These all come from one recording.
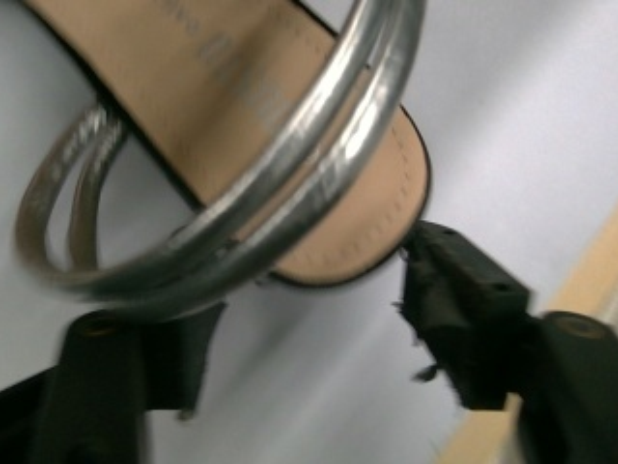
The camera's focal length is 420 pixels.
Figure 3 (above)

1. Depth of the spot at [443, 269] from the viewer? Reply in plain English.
The depth is 9 centimetres.
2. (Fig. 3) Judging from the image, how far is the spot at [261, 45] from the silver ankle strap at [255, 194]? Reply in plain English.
Straight line: 5 centimetres.
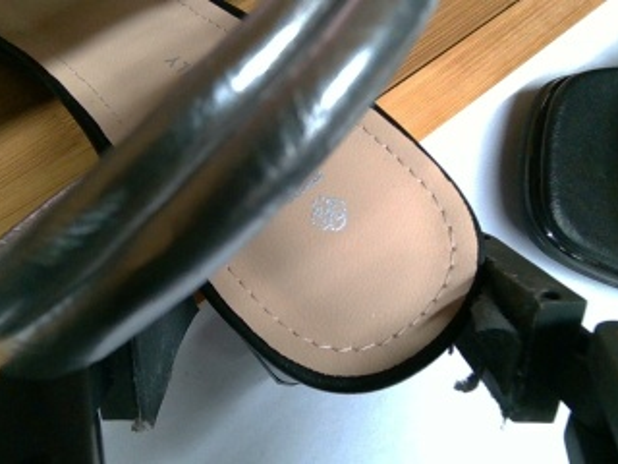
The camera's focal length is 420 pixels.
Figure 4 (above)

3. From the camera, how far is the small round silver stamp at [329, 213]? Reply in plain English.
I'd say 8 centimetres.
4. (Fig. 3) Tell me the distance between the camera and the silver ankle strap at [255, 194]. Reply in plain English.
Looks like 6 centimetres.
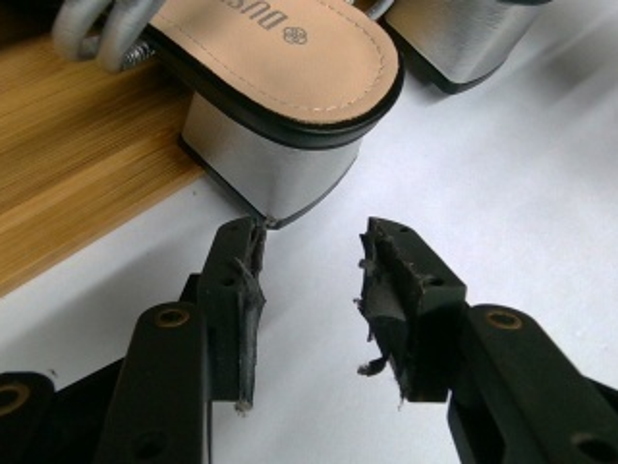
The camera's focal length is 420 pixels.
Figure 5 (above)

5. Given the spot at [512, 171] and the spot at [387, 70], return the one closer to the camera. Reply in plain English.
That's the spot at [387, 70].
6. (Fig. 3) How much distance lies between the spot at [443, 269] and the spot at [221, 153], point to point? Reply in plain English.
It comes to 5 centimetres.
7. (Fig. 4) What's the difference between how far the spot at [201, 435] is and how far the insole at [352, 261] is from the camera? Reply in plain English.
Roughly 5 centimetres.
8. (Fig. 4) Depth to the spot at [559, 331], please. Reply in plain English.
The depth is 7 centimetres.
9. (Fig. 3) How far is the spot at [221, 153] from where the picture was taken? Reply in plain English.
9 centimetres.
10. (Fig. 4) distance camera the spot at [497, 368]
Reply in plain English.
I'd estimate 8 centimetres.
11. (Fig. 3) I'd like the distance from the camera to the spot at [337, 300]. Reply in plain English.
Maybe 15 centimetres.
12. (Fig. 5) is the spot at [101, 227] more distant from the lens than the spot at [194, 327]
yes
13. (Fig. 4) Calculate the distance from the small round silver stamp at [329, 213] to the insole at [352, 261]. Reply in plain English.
Close to 1 centimetre.
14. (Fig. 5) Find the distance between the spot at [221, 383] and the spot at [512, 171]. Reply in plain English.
They're about 17 centimetres apart.
